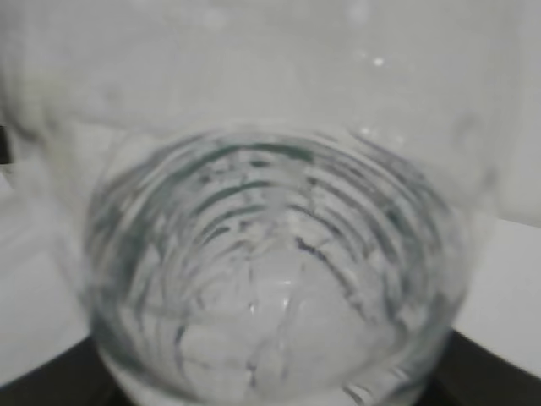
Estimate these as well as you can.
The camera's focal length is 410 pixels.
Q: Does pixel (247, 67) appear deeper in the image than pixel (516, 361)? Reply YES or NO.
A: YES
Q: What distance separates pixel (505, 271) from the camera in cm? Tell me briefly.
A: Roughly 40.0 centimetres from the viewpoint.
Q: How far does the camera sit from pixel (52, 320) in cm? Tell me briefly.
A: 34.7 centimetres from the camera.
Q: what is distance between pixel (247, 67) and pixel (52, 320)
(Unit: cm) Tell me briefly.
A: Straight line: 33.3 centimetres.
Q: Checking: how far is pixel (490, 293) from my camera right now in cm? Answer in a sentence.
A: It's 37.5 centimetres away.
